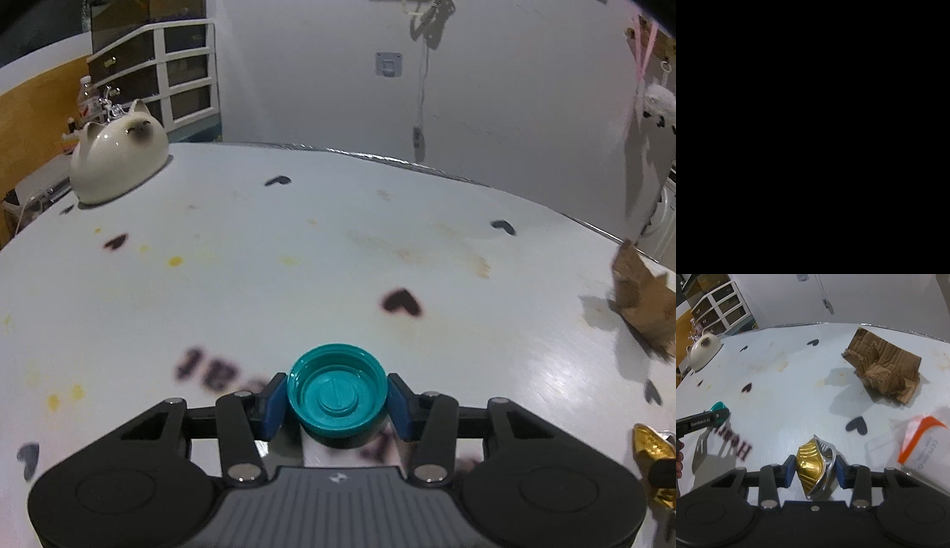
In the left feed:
(1) How far does the camera sit from pixel [326, 51]? I need it in centimetres. Roughly is fine. Number only.
Solution: 52
(2) Tell me the distance from the camera to pixel [234, 449]. I need it in centimetres. Roughly is fine. Number only.
Solution: 7
(3) Which one's further back, the white table near [294, 252] or the white cat-shaped ceramic pot near [113, 155]?
Solution: white cat-shaped ceramic pot
(4) Please tell me the depth of pixel [509, 340] as seen from the camera. I need it in centimetres. Roughly is fine. Number only.
Solution: 19
(5) Who's closer to the camera, the teal bottle cap near [337, 393] or pixel [410, 91]?
Solution: teal bottle cap near [337, 393]
(6) Pixel [493, 70] vs pixel [318, 440]: is the first one farther from the camera?
Solution: yes
(7) Could you tell me how far apart the white table near [294, 252] and pixel [493, 70] really are? I need it in centimetres. Roughly is fine. Number only.
Solution: 56
(8) From the camera, how far is pixel [85, 379]? I need it in centimetres. Roughly is fine. Number only.
Solution: 16
